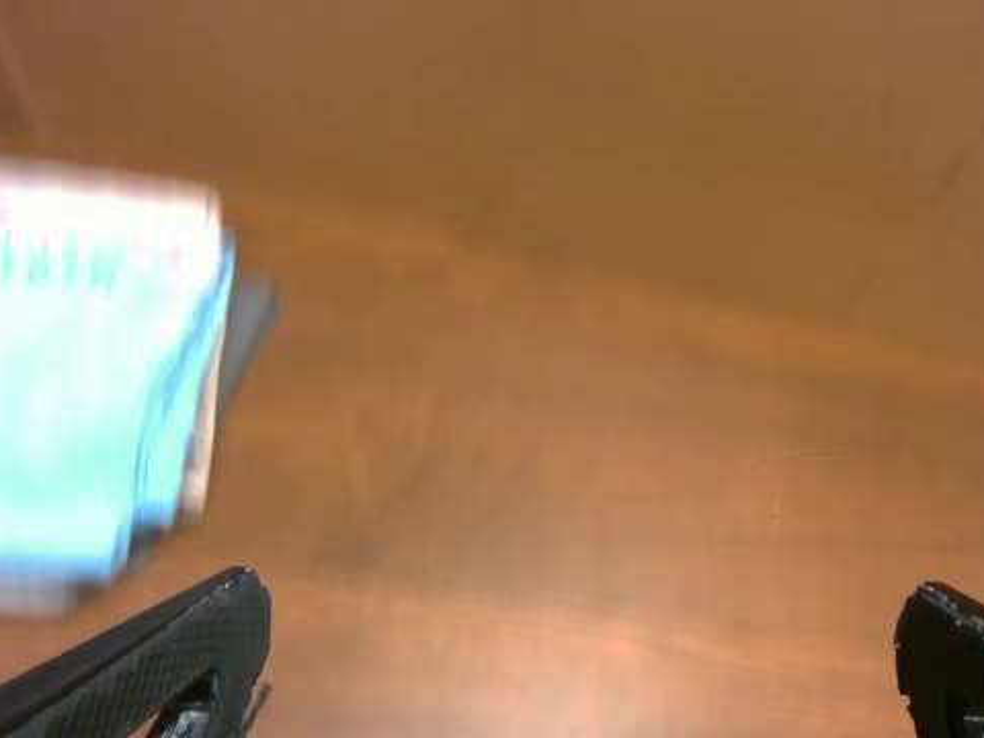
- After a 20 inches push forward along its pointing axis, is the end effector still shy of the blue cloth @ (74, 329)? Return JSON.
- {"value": false}
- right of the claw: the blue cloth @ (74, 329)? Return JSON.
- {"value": false}
